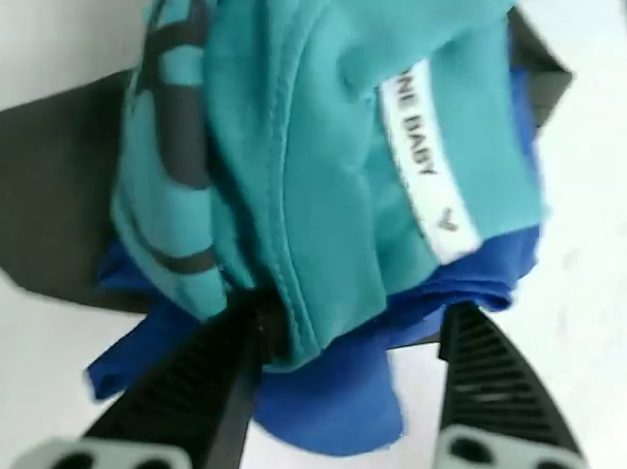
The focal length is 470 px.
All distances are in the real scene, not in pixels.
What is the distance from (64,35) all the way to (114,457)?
199 mm

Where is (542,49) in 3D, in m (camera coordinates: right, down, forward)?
(0.083, -0.067, 0.171)

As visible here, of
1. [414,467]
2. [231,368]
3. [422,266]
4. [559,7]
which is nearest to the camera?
[231,368]

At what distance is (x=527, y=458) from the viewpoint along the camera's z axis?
74mm

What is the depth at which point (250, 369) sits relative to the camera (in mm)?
110

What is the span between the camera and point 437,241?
127 millimetres

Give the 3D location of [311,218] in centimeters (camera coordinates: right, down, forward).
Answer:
(0.0, -0.4, 12.1)

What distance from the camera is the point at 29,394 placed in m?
0.252

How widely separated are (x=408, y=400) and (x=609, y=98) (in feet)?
0.498

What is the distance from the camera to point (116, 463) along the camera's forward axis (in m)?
0.071

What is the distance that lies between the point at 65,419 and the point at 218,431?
215 mm

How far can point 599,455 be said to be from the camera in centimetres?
21.2

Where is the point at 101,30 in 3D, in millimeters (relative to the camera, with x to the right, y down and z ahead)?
(-93, -89, 205)

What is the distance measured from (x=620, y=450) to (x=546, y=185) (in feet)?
0.416

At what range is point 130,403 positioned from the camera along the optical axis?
0.285 ft

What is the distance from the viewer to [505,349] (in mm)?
102

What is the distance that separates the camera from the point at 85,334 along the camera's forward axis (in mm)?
238

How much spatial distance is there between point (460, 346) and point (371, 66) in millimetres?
68

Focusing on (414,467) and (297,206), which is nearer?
(297,206)

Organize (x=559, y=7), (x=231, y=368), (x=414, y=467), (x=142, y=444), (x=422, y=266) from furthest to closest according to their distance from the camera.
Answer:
(x=414, y=467), (x=559, y=7), (x=422, y=266), (x=231, y=368), (x=142, y=444)

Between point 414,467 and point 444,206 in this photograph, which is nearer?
point 444,206

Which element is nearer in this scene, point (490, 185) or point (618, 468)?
point (490, 185)

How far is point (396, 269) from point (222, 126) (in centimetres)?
6.0
